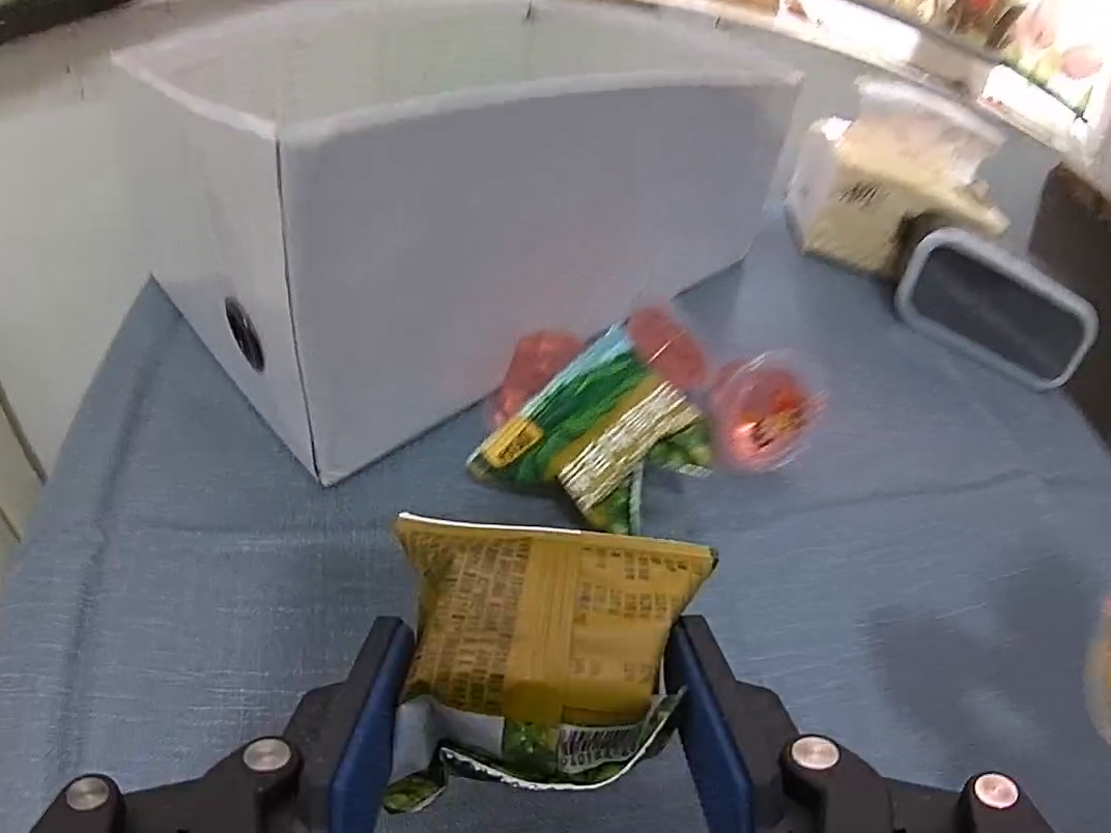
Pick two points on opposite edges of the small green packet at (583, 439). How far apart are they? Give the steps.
Actual span ≈ 5.0 cm
Edges: (540, 390), (638, 502)
Span in the image = √((638 - 540)² + (502 - 390)²) = 149 px
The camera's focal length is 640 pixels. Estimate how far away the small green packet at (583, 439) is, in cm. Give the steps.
Distance = focal length · actual span / span in the image = 640 · 5.0 / 149 = 21.5 cm
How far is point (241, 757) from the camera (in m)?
0.07
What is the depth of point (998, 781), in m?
0.06
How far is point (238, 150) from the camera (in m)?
0.13
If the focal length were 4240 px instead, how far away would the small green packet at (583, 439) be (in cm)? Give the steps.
Distance = focal length · actual span / span in the image = 4240 · 5.0 / 149 = 142.3 cm
